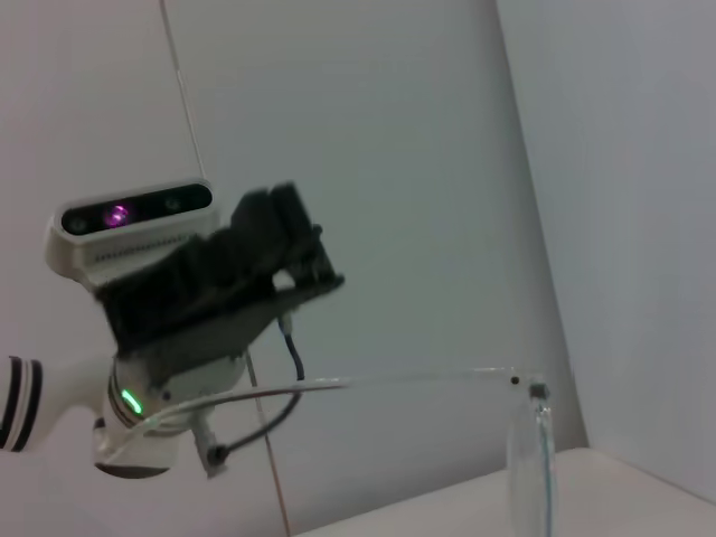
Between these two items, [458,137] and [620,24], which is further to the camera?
[458,137]

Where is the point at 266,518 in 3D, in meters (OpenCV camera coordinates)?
(-0.110, 0.278, 0.762)

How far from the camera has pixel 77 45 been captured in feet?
2.24

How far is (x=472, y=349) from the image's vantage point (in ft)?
2.64

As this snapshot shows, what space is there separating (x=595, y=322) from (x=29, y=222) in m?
0.61

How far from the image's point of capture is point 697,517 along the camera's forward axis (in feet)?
2.06

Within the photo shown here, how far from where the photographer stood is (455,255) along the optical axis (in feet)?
2.60

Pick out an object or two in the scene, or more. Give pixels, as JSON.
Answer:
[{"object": "clear glasses", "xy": [526, 449]}]

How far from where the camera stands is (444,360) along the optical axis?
79.8 cm

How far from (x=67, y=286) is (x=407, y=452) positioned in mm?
417

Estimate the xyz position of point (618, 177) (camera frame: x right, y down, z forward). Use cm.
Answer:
(24.8, -9.1, 67.0)

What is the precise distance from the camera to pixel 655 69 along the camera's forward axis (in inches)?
23.32

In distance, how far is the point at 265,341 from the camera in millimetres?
751

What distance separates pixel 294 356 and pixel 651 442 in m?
0.39

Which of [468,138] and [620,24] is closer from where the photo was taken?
[620,24]

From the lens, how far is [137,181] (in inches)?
27.84

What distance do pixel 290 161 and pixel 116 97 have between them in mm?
185
